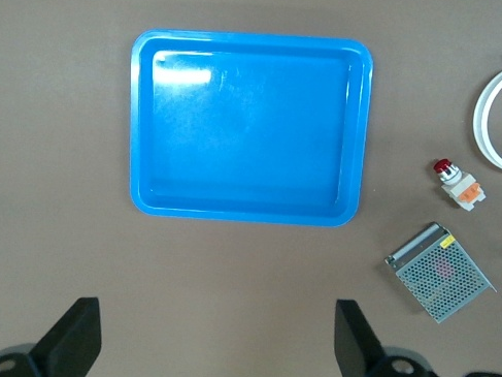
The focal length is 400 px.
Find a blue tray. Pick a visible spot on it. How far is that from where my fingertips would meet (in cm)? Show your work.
Where the fingertips would meet: pixel (217, 322), depth ≈ 16.4 cm
Blue tray: pixel (146, 125), depth ≈ 58.5 cm
Forward = object depth − fingertip depth = 58.5 − 16.4 = 42.1 cm
Right of the fingertips ≈ -13.0 cm
Down from the fingertips ≈ -12.8 cm
Total distance = √(forward² + right² + down²) = √(42.1² + (-13.0)² + (-12.8)²) = 45.9 cm
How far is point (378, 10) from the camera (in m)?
0.561
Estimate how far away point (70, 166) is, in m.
0.609
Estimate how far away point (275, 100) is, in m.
0.584
